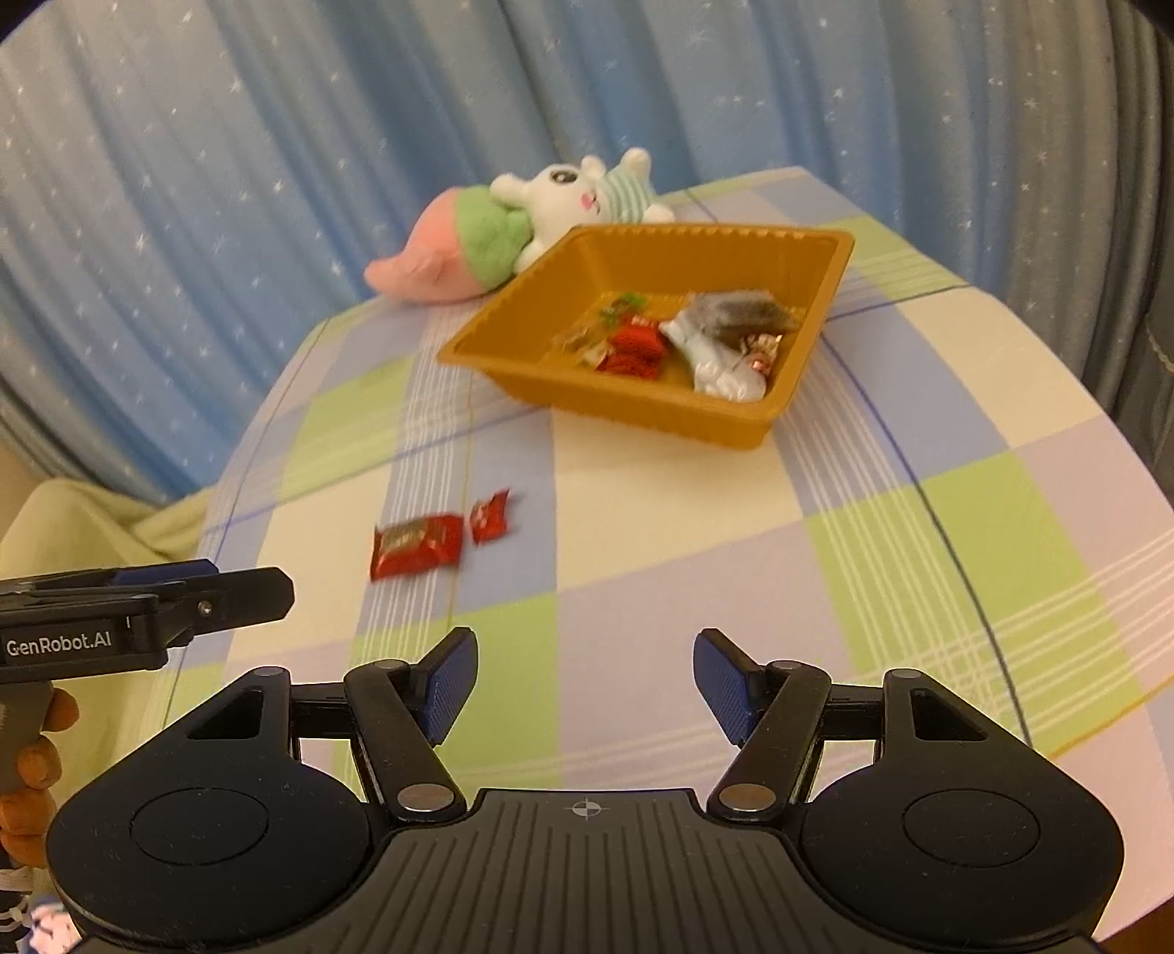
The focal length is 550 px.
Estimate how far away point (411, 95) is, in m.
0.646
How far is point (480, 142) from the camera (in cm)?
62.6
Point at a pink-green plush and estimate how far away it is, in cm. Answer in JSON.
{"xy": [462, 249], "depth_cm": 54.3}
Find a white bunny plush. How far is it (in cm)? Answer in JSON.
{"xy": [564, 197], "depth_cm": 53.3}
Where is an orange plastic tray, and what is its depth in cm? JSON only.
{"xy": [511, 339], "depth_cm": 45.3}
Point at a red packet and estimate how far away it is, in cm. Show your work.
Location: (422, 544)
Opposite edges: (372, 556), (463, 535)
Span in the image = √((463 − 372)² + (556 − 535)²) = 93 px
Physical span ≈ 6.4 cm
Distance = focal length × physical span ÷ span in the image = 550 × 6.4 ÷ 93 = 37.8 cm
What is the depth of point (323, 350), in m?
0.713
